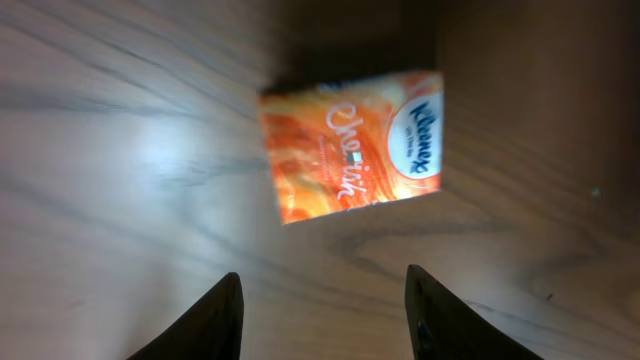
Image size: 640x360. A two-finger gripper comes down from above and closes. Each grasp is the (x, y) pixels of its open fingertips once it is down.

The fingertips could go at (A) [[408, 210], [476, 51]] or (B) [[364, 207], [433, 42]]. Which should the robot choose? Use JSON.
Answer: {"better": "B", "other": "slips"}

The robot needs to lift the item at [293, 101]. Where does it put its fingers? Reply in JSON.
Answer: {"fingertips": [[334, 216], [344, 35]]}

